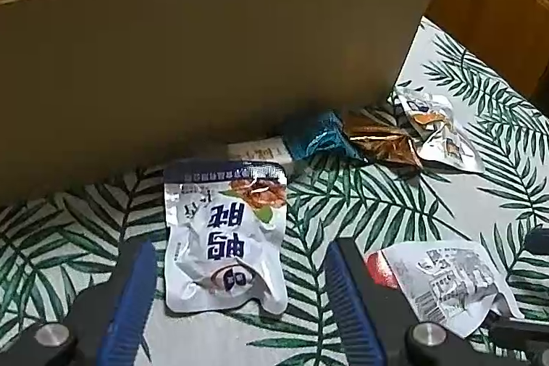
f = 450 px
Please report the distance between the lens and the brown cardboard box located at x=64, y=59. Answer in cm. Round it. 18 cm
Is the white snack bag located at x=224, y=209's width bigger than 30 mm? yes
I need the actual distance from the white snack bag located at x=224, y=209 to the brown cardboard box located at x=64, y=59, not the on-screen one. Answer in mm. 108 mm
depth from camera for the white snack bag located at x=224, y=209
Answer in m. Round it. 0.22 m
